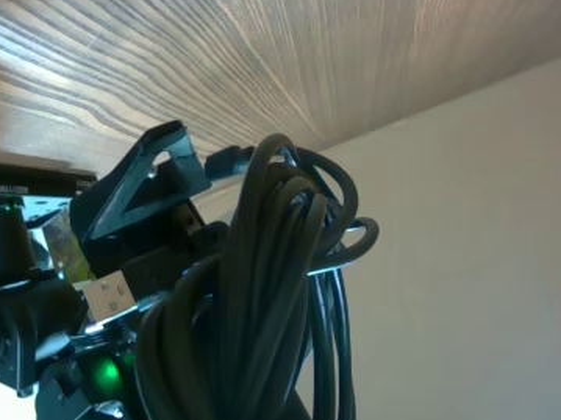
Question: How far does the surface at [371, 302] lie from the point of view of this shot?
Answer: Estimated at 85.9 cm.

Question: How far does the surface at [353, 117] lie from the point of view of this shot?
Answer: Estimated at 69.4 cm.

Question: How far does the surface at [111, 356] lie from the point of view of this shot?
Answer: Estimated at 32.0 cm.

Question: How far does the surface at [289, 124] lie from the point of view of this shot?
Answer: Estimated at 61.3 cm.

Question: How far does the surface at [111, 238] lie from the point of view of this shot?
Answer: Estimated at 23.4 cm.

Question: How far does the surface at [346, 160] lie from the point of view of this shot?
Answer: Estimated at 86.1 cm.

